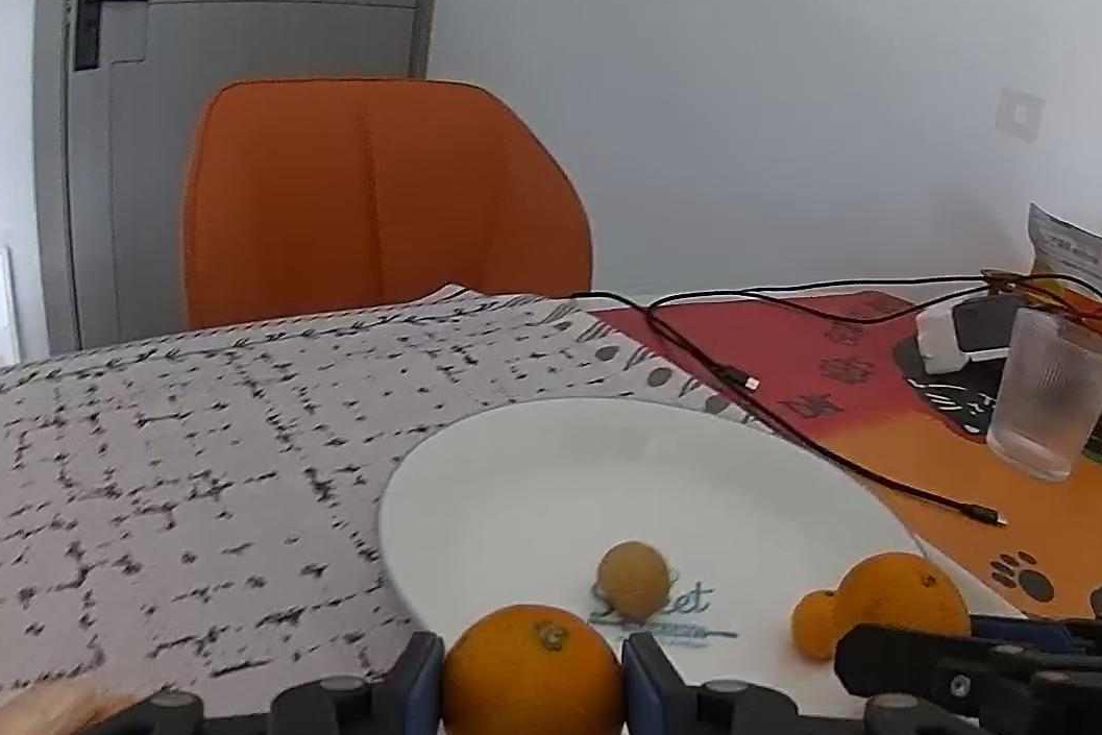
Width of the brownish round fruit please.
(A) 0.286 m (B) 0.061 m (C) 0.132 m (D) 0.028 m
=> D
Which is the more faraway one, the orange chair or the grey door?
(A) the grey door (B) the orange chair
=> A
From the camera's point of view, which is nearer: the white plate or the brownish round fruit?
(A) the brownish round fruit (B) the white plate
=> A
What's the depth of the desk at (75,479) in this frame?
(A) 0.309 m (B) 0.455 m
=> A
